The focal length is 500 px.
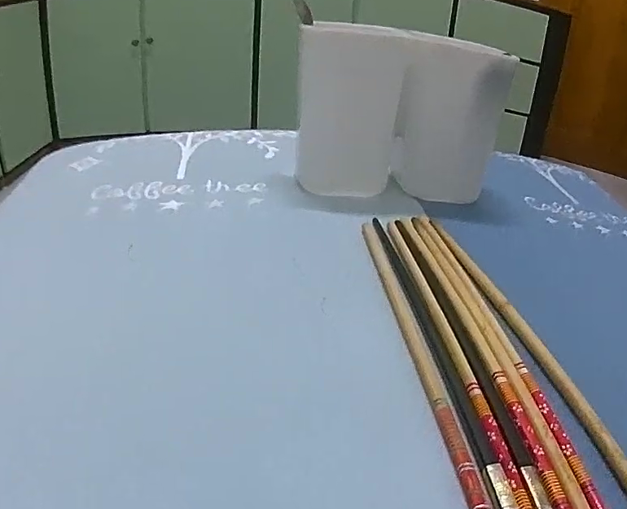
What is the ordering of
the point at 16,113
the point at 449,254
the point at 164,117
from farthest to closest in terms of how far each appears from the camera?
the point at 164,117 > the point at 16,113 > the point at 449,254

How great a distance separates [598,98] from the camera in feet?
7.549

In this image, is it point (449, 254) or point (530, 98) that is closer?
point (449, 254)

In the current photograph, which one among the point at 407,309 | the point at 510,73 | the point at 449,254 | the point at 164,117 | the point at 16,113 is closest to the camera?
the point at 407,309

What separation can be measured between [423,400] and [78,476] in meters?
0.137

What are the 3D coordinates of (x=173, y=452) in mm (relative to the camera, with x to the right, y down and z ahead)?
(-50, 69, 162)

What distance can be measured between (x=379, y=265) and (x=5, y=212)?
0.280 m

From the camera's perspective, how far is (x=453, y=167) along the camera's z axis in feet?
1.175

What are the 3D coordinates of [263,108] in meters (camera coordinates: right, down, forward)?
(-0.200, -0.611, 2.004)

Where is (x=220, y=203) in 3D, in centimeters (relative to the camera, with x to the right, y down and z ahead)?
(-6.3, -3.7, 34.0)

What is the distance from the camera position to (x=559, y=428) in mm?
177

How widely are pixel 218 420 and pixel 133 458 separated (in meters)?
0.036

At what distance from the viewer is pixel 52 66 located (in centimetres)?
190.5

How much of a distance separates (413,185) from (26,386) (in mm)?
293

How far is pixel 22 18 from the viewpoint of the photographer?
1.653m

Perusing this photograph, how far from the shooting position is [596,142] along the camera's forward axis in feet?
7.945

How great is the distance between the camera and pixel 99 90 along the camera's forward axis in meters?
1.971

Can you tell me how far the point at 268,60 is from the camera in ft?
6.229

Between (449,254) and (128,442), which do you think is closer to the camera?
(128,442)

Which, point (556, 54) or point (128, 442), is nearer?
point (128, 442)

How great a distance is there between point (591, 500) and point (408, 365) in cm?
9.7

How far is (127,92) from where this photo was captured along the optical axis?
197.9 centimetres

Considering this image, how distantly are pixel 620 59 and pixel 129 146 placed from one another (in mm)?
2670
